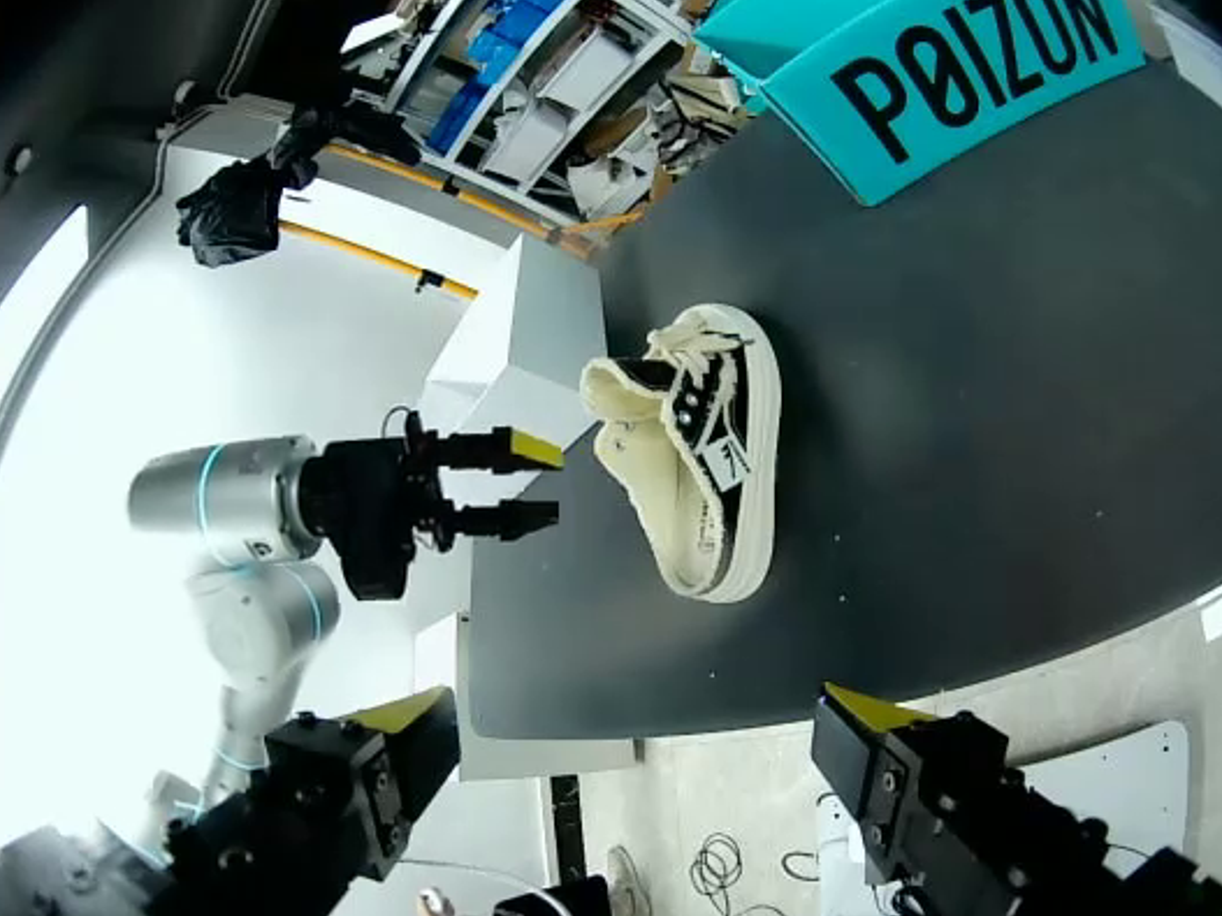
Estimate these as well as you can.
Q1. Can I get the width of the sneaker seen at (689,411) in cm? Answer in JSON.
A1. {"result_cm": 13.0}

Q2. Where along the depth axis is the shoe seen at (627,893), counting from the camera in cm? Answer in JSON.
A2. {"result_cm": 122.7}

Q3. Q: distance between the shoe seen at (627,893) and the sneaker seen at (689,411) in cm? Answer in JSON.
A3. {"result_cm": 153.1}

